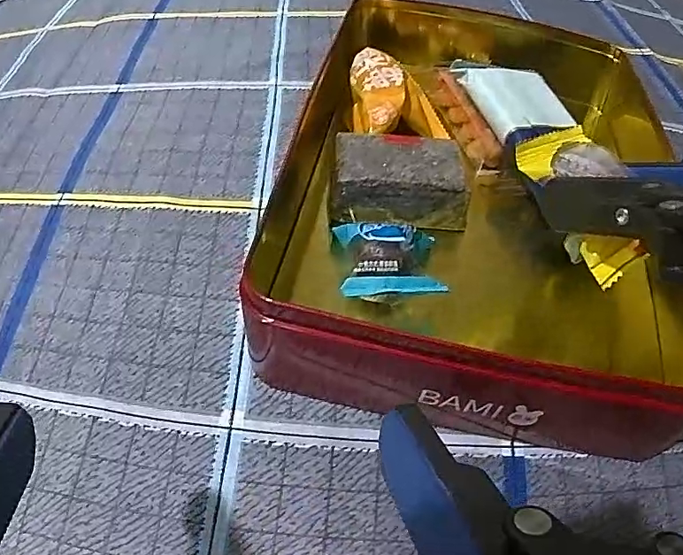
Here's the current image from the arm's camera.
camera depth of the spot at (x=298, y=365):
179 millimetres
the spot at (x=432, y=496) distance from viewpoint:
92 millimetres
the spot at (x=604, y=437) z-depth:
175 millimetres
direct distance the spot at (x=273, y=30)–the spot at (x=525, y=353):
290 millimetres
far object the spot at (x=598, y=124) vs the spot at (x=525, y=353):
the spot at (x=598, y=124)
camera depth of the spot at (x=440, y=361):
160 millimetres
